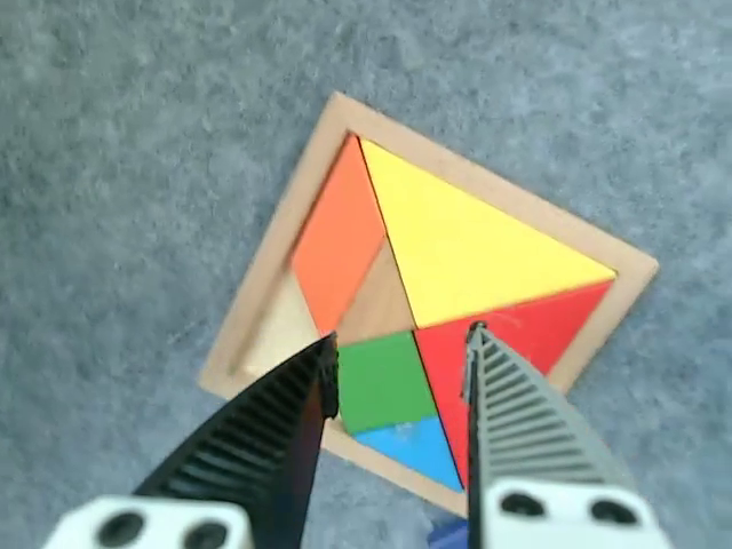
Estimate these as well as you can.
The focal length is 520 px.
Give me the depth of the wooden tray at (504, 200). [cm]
The depth is 16.7 centimeters.
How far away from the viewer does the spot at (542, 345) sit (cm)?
It's about 17.9 centimeters away.
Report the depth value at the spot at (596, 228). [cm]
Close to 16.7 centimeters.
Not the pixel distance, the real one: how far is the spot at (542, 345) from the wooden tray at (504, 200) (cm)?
It comes to 5.2 centimeters.
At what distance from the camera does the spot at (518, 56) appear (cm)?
Around 16.3 centimeters.
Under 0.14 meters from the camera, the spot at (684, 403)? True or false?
false
